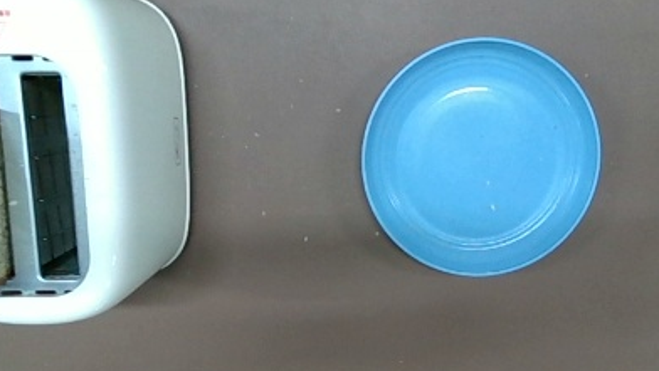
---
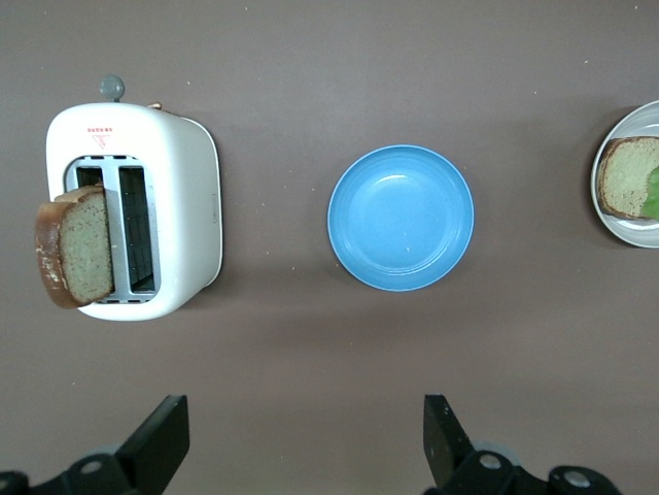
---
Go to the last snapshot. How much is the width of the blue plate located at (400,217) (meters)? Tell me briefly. The physical width of the blue plate located at (400,217) comes out to 0.200 m.
